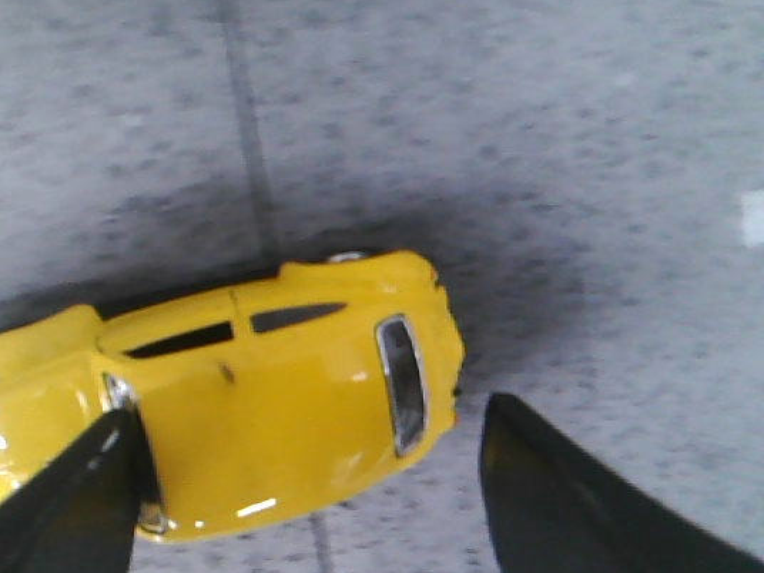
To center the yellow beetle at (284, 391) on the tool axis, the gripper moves 1 cm left and 1 cm up.
